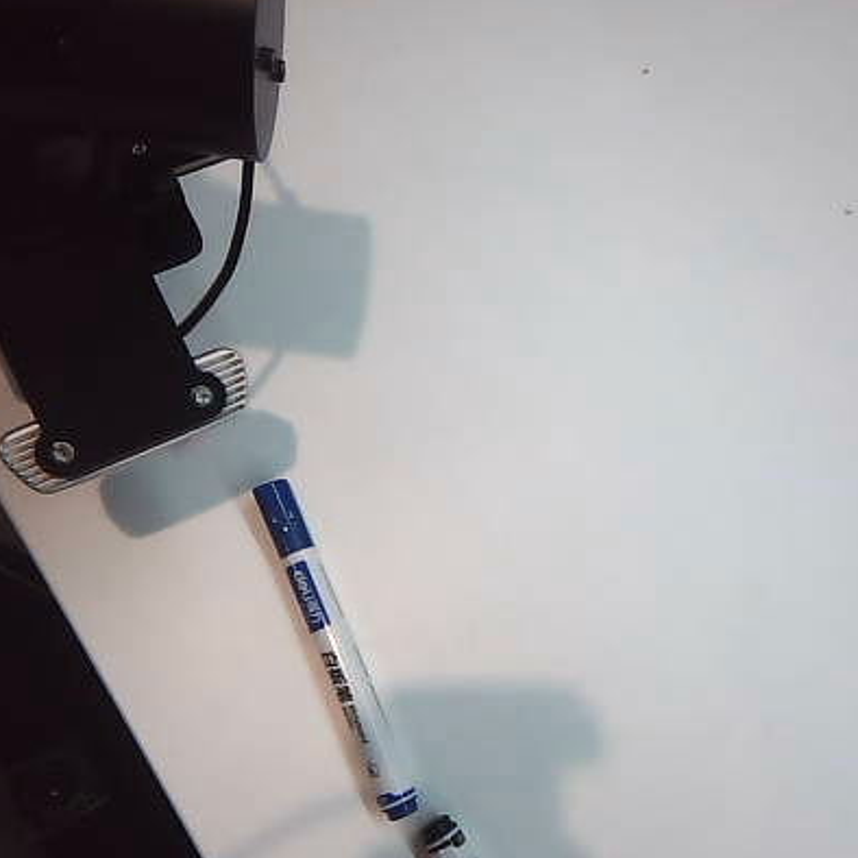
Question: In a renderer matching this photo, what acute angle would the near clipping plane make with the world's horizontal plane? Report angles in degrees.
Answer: 16 deg.

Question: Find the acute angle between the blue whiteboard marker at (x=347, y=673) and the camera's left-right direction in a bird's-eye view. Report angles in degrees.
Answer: 67 deg.

